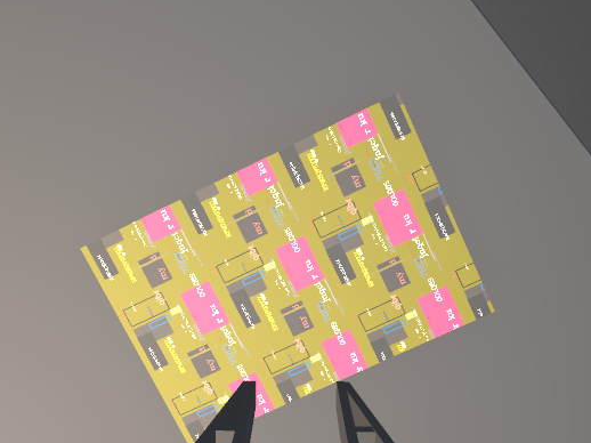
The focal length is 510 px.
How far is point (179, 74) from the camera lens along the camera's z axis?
14.62 inches

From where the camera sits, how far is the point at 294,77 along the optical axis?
0.369 meters

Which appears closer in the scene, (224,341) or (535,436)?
(224,341)

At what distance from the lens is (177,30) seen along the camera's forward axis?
0.367 meters

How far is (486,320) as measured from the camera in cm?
38.8

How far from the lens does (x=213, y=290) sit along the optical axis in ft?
1.180

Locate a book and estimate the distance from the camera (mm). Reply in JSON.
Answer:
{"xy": [292, 270], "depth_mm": 356}

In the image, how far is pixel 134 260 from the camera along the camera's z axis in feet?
1.176

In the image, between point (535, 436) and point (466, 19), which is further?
point (535, 436)

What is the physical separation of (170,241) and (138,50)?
139 millimetres

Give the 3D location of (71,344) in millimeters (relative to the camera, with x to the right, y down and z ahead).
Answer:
(-176, 96, 400)

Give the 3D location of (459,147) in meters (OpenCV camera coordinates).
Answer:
(0.120, -0.054, 0.372)

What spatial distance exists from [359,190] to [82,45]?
0.224m

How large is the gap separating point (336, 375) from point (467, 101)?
219 millimetres

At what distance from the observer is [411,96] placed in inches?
14.51

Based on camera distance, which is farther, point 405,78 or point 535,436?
point 535,436

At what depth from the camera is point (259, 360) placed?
36.6 cm

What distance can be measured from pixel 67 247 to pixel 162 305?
93 millimetres
